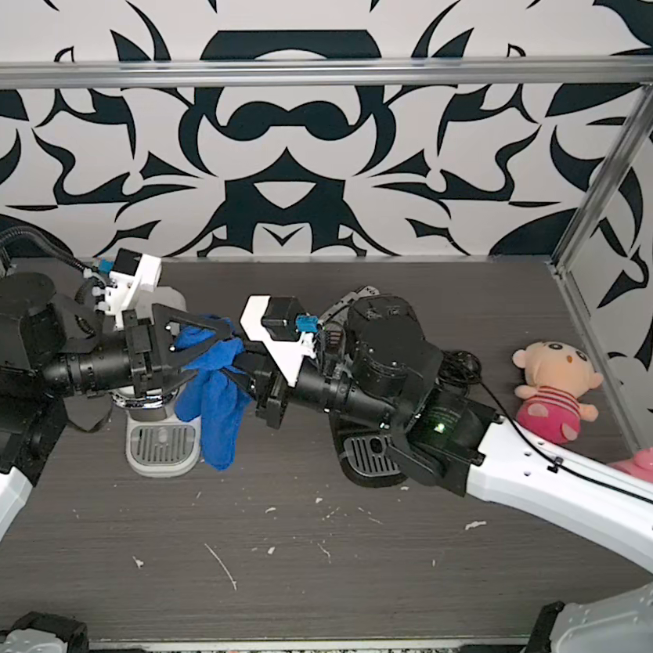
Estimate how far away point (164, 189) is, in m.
1.137
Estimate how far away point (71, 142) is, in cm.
104.7
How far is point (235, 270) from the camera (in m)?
1.223
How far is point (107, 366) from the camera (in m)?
0.556
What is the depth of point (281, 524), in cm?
88.7
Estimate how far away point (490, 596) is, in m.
0.822
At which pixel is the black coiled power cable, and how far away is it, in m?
(458, 369), 1.025 m
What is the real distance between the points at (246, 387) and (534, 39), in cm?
74.7
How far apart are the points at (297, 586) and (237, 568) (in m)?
0.088
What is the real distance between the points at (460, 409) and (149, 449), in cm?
54.4
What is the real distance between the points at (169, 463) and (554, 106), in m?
0.871
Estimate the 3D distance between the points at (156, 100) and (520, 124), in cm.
62.6
